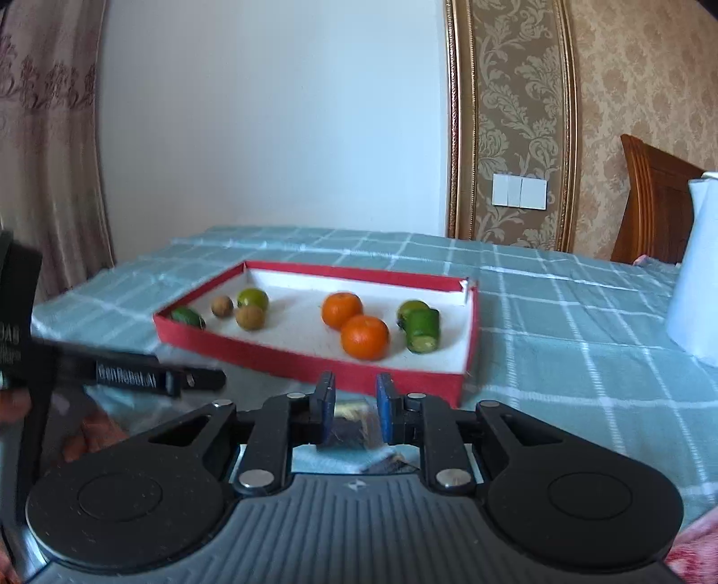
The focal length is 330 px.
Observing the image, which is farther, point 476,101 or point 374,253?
point 476,101

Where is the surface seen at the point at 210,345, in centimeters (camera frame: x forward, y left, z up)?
(28.8, 13.4, -4.2)

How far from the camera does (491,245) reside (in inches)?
25.24

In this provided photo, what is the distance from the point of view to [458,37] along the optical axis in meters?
0.659

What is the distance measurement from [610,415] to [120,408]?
0.411 metres

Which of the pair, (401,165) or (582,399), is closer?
(582,399)

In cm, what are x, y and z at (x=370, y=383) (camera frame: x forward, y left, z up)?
(24.2, -1.1, -6.2)

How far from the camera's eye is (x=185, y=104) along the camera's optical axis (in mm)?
852

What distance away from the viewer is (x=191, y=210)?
1.000 metres

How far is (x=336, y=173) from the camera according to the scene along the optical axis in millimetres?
930

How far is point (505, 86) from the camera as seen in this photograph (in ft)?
2.332

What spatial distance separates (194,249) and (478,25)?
3.074ft

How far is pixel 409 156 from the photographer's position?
2.923ft

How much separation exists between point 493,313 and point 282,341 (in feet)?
0.800

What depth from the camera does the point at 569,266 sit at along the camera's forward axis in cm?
52.7

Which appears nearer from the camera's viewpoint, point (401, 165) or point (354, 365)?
point (354, 365)

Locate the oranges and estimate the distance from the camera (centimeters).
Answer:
(365, 337), 28.4 centimeters

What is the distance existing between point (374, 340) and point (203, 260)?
439 mm
